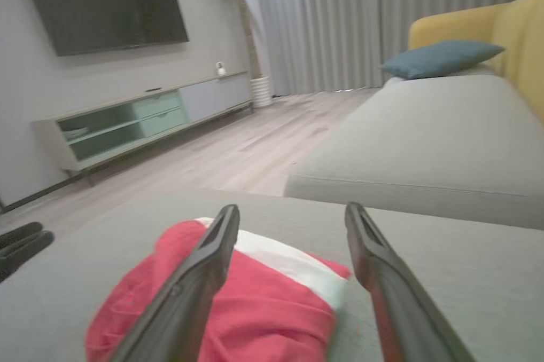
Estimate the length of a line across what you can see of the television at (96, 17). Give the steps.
Real size ≈ 117.3 cm
Endpoints: (40, 17), (181, 17)
Size in pixels = 181 - 40 = 141 px
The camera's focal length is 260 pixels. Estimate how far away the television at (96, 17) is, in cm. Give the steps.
Distance from the camera = focal length × real size / size in pixels = 260 × 117.3 / 141 = 216.3 cm
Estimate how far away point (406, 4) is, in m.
2.894
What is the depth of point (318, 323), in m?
0.170
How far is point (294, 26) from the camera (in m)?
3.585
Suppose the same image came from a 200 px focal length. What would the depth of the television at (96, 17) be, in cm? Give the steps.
Distance from the camera = focal length × real size / size in pixels = 200 × 117.3 / 141 = 166.4 cm
